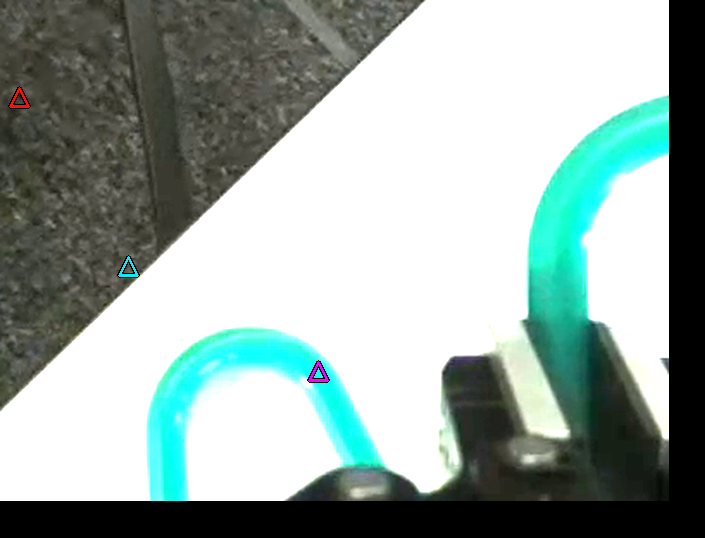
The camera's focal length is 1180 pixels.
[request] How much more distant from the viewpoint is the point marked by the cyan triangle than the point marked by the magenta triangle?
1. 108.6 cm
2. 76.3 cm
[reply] 2. 76.3 cm
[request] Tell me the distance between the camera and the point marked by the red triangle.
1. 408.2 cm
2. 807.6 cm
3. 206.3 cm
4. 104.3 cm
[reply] 4. 104.3 cm
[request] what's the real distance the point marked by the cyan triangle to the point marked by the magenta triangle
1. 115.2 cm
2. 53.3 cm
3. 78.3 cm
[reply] 3. 78.3 cm
